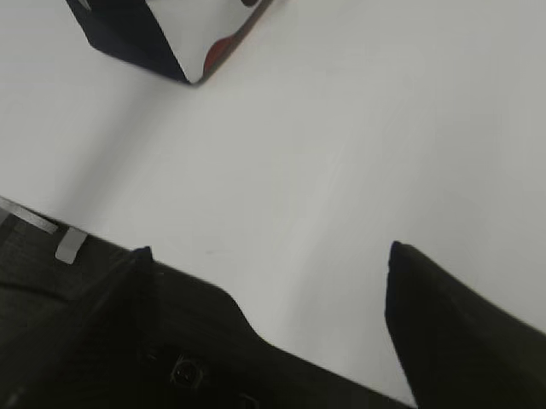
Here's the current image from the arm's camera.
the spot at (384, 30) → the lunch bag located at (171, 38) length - 22 centimeters.
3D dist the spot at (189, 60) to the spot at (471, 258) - 30 centimeters.
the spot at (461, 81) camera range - 40 centimeters.
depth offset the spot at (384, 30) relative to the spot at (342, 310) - 11 centimeters.
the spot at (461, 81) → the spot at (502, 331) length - 37 centimeters.
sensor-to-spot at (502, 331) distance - 8 centimeters.
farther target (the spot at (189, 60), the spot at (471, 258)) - The spot at (189, 60).
